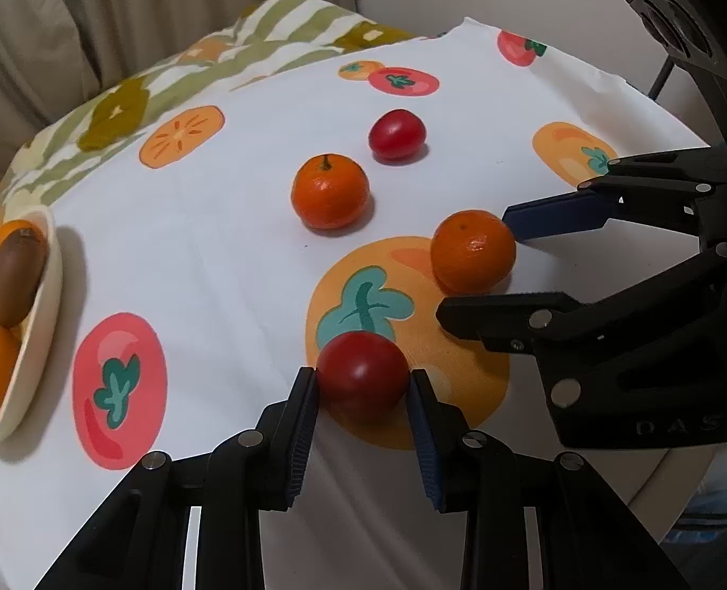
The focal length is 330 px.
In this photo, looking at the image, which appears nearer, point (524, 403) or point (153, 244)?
point (524, 403)

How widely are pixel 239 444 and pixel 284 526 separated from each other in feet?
0.19

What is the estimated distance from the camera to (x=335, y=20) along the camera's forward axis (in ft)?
2.25

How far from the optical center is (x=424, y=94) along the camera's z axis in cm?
22.7

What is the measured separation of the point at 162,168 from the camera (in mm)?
202

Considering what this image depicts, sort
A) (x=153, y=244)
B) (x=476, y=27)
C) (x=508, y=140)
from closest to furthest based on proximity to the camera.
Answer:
(x=153, y=244), (x=508, y=140), (x=476, y=27)

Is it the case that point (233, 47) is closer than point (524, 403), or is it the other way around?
point (524, 403)

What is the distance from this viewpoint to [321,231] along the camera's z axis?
0.540ft

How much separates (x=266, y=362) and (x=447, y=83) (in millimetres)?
261

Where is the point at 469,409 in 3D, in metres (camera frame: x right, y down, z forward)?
(0.043, 0.046, 0.122)

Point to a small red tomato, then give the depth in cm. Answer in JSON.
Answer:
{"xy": [363, 376], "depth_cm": 10.5}

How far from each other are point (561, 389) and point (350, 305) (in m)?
0.10

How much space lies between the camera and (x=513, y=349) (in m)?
0.09

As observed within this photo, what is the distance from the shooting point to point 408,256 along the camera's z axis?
6.12 inches

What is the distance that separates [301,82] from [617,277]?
0.941 feet

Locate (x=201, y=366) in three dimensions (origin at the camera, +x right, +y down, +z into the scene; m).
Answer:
(-0.074, 0.032, 0.134)

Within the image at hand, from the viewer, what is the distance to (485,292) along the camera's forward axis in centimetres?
13.3

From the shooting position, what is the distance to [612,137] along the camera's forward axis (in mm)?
193
